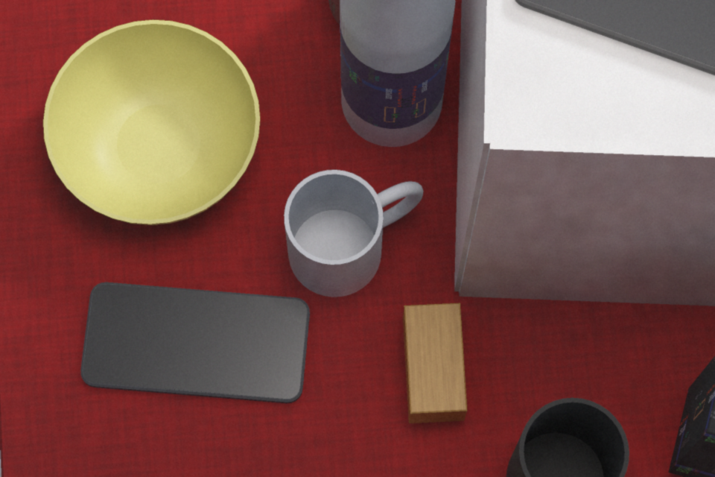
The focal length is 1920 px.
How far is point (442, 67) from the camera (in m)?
1.323
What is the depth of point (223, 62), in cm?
140.2
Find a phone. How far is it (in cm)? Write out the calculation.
Pixel: (195, 342)
Opposite edges: (85, 333), (305, 351)
Apparent size = sqrt((305 - 85)**2 + (351 - 333)**2) = 221 px
True size ~ 15.9 cm
Depth = focal length * true size / apparent size = 1920 * 15.9 / 221 = 138.1 cm
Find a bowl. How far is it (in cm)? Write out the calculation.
Pixel: (151, 122)
Opposite edges: (54, 80), (248, 163)
Apparent size = sqrt((248 - 54)**2 + (163 - 80)**2) = 211 px
True size ~ 15.4 cm
Depth = focal length * true size / apparent size = 1920 * 15.4 / 211 = 140.1 cm
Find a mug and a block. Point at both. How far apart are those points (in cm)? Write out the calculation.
Mug: pixel (340, 229), depth ~ 140.5 cm
Block: pixel (434, 363), depth ~ 134.2 cm
Difference across the image ~ 11.5 cm
Depth difference = 140.5 - 134.2 = 6.3 cm
Distance = sqrt(difference across the image**2 + depth difference**2) = sqrt(11.5**2 + 6.3**2) = 13.1 cm
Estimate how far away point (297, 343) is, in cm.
137.6
